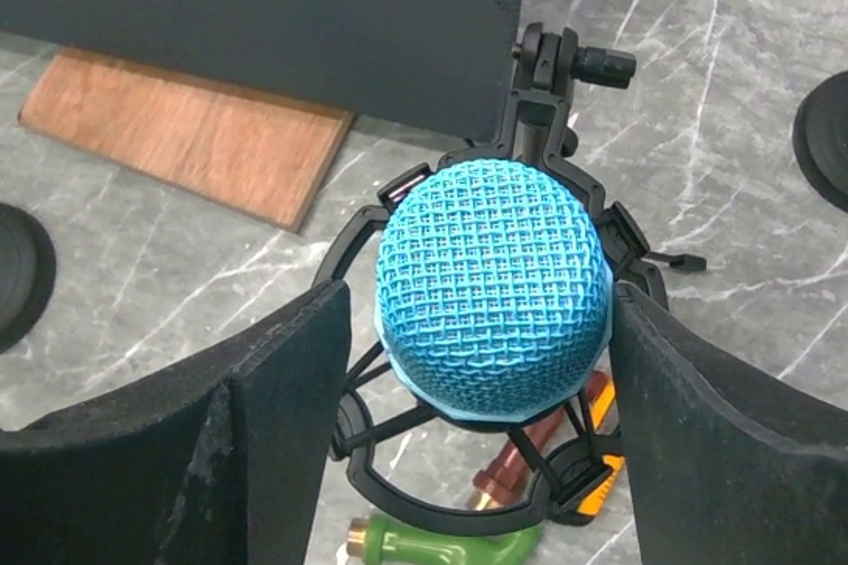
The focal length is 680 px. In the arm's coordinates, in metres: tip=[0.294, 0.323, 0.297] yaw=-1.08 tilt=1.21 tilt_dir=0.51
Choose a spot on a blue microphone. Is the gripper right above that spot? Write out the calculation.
Blue microphone: pixel (495, 274)
Spot straight below the gripper: (474, 294)
Error right in the image ~ 0.007 m
Error up in the image ~ -0.004 m
Image right, in the arm's axes = (cos(yaw), sin(yaw)) = (cos(-1.08), sin(-1.08)) = (0.471, -0.882)
Image up, in the arm's axes = (-sin(yaw), cos(yaw)) = (0.882, 0.471)
Move = error right * image right + error up * image up = 0.007 * (0.471, -0.882) + (-0.004) * (0.882, 0.471) = (0.000, -0.008) m
Target = tip + move = (0.294, 0.323) + (0.000, -0.008) = (0.294, 0.315) m
Length of the move = sqrt(0.000**2 + (-0.008)**2) = 0.008 m
Lined up (within 0.02 m)? 0.008 < 0.02, so yes
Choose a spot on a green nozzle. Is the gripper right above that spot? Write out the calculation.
Green nozzle: pixel (375, 547)
Spot straight below the gripper: (474, 294)
Error right in the image ~ -0.076 m
Error up in the image ~ -0.084 m
Image right, in the arm's axes = (cos(yaw), sin(yaw)) = (cos(-1.08), sin(-1.08)) = (0.471, -0.882)
Image up, in the arm's axes = (-sin(yaw), cos(yaw)) = (0.882, 0.471)
Move = error right * image right + error up * image up = -0.076 * (0.471, -0.882) + (-0.084) * (0.882, 0.471) = (-0.110, 0.027) m
Target = tip + move = (0.294, 0.323) + (-0.110, 0.027) = (0.184, 0.350) m
Length of the move = sqrt((-0.110)**2 + 0.027**2) = 0.113 m
Lined up (within 0.02 m)? 0.113 >= 0.02, so no
